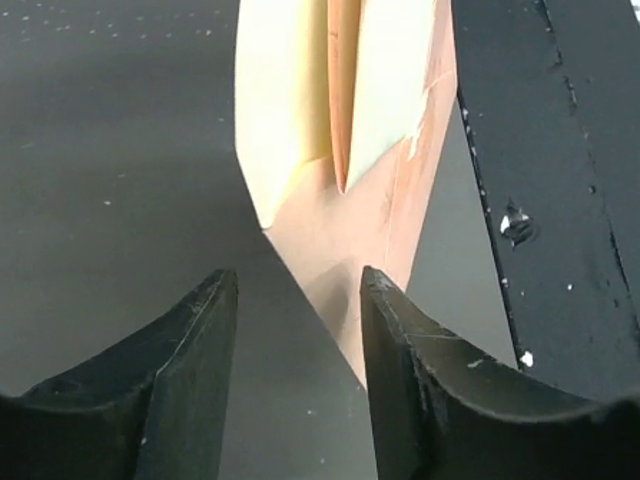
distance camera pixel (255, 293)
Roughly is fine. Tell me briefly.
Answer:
Along the camera's viewing axis, pixel (255, 293) is 272 millimeters out.
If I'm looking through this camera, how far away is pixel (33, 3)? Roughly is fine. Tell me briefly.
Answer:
In camera coordinates, pixel (33, 3) has a depth of 301 millimeters.
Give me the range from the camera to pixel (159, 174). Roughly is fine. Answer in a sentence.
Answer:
The estimated depth of pixel (159, 174) from the camera is 283 millimeters.
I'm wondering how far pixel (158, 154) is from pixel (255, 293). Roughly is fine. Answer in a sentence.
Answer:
The direct distance between pixel (255, 293) and pixel (158, 154) works out to 89 millimeters.
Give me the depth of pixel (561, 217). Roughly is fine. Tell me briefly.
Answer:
Judging by eye, pixel (561, 217) is 293 millimeters from the camera.
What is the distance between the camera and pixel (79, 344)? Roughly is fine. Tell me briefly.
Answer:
The distance between the lens and pixel (79, 344) is 258 millimeters.
